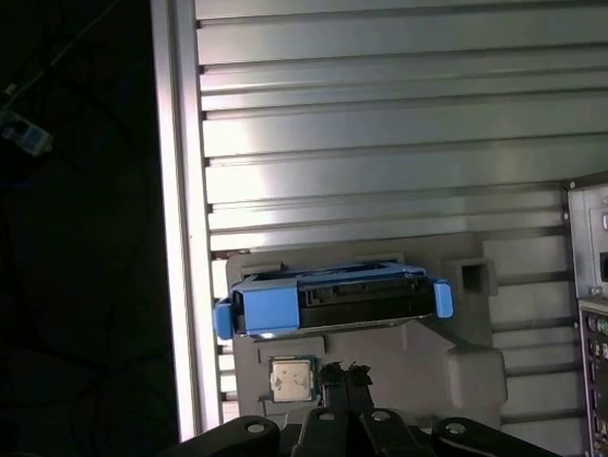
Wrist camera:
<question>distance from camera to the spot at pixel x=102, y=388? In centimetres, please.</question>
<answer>About 116.2 centimetres.</answer>
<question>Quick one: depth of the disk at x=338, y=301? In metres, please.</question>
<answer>About 0.212 metres.</answer>
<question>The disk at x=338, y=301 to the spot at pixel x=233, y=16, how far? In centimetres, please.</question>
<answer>About 28.0 centimetres.</answer>
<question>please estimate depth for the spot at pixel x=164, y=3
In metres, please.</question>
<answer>About 0.368 metres.</answer>
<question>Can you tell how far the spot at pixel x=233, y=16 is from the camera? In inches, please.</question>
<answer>About 14.6 inches.</answer>
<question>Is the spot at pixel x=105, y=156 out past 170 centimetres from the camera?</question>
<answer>Nope.</answer>
